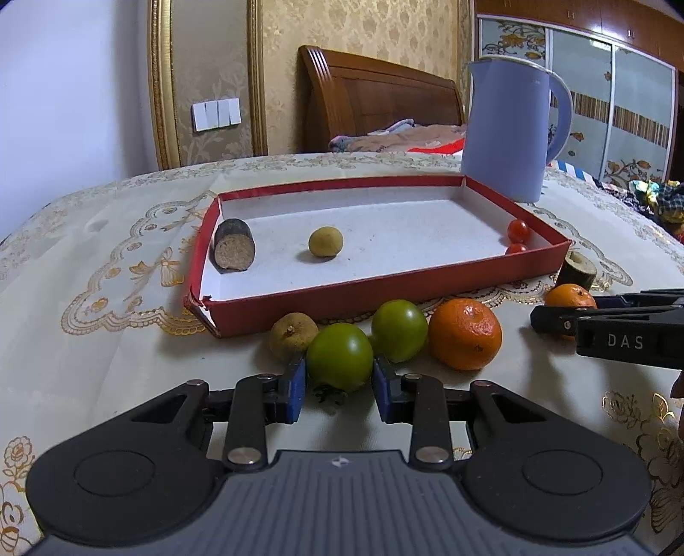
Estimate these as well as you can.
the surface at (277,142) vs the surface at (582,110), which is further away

Between the surface at (277,142) and the surface at (582,110), the one lying at greater depth is the surface at (582,110).

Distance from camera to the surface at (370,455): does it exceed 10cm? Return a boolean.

False

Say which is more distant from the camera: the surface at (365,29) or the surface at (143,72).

Comparing how far the surface at (365,29) and the surface at (143,72) are from the camera, the farther is the surface at (365,29).

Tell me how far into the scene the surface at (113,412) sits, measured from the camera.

The picture puts the surface at (113,412) at a depth of 13.6cm.

